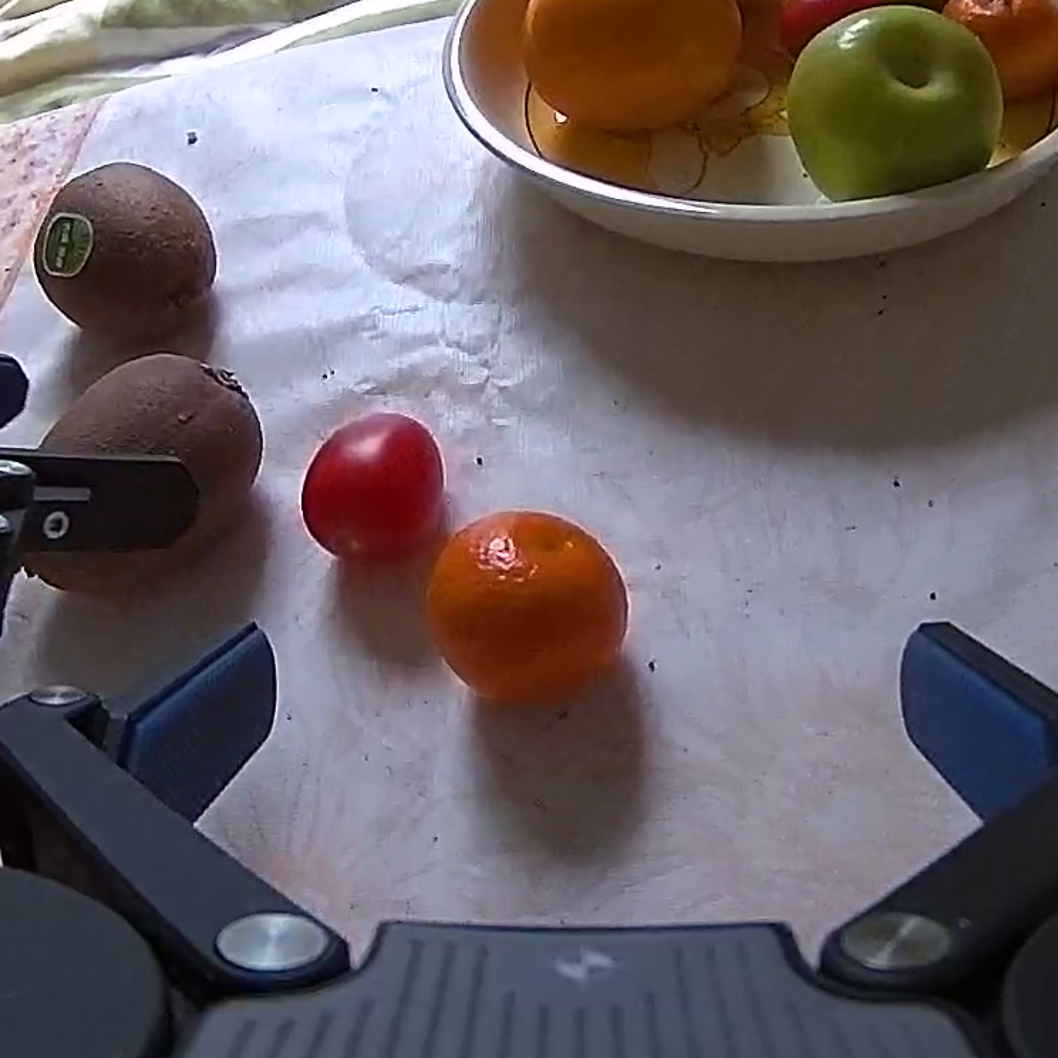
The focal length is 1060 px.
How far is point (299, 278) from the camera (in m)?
0.300
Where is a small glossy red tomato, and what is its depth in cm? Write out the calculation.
Pixel: (378, 475)
Edge pixels: (372, 414), (372, 562)
Size in pixels = 562 - 414 = 148 px
Physical size ≈ 3.2 cm
Distance = focal length × physical size / size in pixels = 1060 × 3.2 / 148 = 22.9 cm
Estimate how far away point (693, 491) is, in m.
0.229
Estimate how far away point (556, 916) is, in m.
0.173
